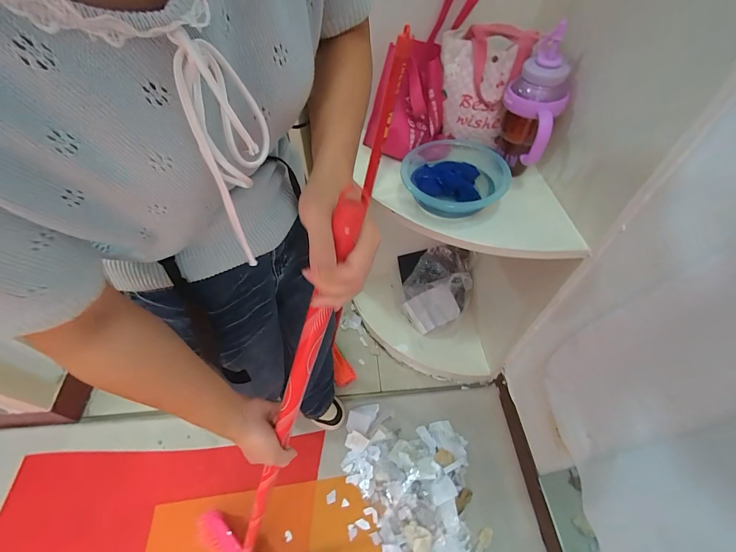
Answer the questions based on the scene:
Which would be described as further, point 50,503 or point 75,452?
point 75,452

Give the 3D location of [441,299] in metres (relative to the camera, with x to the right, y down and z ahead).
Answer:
(0.253, 0.081, 1.137)

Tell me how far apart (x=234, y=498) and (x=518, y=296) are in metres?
0.946

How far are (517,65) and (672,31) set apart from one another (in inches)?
9.09

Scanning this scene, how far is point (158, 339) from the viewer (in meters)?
0.327

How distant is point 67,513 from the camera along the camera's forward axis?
0.996 metres

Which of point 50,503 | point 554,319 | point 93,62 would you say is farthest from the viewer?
point 50,503

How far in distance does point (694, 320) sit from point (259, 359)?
63.5 cm

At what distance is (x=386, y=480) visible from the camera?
3.144ft

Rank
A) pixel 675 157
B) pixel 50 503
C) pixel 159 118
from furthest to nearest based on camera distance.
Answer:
pixel 50 503 → pixel 675 157 → pixel 159 118

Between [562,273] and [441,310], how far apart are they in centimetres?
49.6

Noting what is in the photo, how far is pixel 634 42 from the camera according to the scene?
48.3cm

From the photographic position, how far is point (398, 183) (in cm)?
71.4

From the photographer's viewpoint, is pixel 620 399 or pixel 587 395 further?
pixel 587 395

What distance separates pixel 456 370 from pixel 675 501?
0.675 m

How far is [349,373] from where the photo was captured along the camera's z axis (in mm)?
1117

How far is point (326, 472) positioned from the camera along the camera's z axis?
97.8 cm

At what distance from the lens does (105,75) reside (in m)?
0.170

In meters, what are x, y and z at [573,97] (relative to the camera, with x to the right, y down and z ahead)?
(0.373, -0.324, 0.597)

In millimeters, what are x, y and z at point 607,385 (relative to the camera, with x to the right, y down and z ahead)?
(423, 193, 579)

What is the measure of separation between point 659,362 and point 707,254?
0.187 meters

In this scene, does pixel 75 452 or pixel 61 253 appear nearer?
pixel 61 253

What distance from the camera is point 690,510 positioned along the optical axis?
17.98 inches
